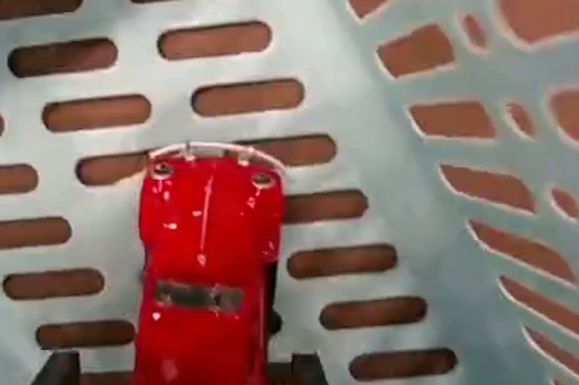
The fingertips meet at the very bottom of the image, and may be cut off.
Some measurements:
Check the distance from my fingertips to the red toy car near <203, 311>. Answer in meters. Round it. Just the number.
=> 0.02
